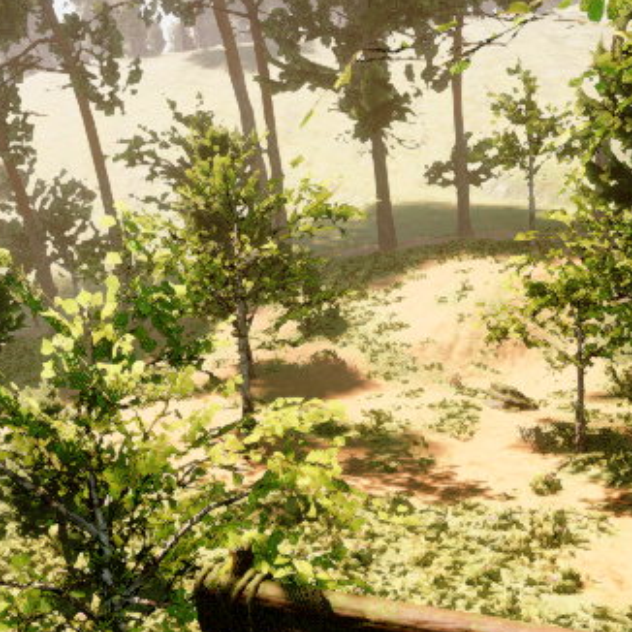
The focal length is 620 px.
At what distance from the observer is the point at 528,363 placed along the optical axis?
24318 mm

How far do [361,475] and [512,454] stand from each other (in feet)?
13.4

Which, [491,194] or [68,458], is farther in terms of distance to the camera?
[491,194]

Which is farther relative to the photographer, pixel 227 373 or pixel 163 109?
pixel 163 109

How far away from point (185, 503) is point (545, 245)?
25.8 meters

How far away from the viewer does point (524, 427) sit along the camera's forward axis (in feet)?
56.8

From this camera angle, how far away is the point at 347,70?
7160 mm

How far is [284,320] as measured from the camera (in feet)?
50.9

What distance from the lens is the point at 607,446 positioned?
15.3 meters

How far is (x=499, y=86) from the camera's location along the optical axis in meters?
71.9

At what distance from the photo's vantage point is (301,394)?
849 inches

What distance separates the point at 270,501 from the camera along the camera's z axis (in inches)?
539

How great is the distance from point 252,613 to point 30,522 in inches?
272

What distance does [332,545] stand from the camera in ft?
36.4

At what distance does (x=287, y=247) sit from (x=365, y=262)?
11496 mm

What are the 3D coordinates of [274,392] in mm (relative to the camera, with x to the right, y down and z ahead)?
(-1434, 2829, 21821)

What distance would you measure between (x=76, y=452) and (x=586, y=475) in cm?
1271

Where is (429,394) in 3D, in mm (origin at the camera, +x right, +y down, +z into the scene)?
(3754, 2676, 20084)

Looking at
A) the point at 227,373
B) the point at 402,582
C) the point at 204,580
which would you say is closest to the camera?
the point at 204,580

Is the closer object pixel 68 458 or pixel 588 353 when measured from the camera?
pixel 68 458

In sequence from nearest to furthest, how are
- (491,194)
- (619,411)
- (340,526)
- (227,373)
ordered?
(340,526) < (619,411) < (227,373) < (491,194)

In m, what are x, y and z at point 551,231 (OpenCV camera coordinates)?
(13.69, -4.57, 36.75)

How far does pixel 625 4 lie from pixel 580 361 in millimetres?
9184
